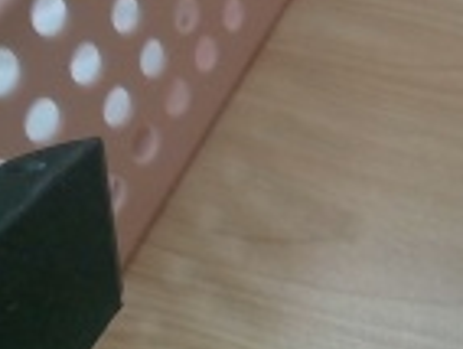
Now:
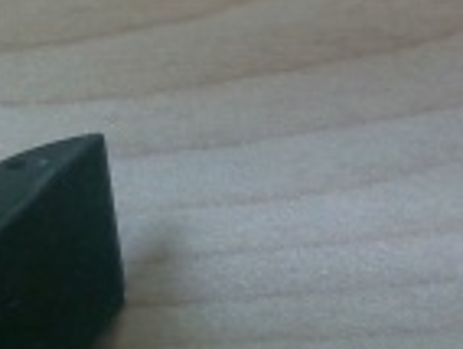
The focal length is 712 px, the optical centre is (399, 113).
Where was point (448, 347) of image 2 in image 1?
out of view
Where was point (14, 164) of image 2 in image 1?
on the gripper
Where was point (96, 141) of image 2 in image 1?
on the gripper
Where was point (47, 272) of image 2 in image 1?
on the gripper
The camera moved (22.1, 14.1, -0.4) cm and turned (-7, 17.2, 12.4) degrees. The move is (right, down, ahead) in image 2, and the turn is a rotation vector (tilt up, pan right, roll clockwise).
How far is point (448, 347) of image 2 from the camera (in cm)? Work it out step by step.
Same point in image 1: out of view, so can't triangulate
Depth ≈ 9.3 cm
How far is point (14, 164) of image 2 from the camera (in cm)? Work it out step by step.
Same point in image 1: it moves with the camera, so can't triangulate
Depth ≈ 7.5 cm
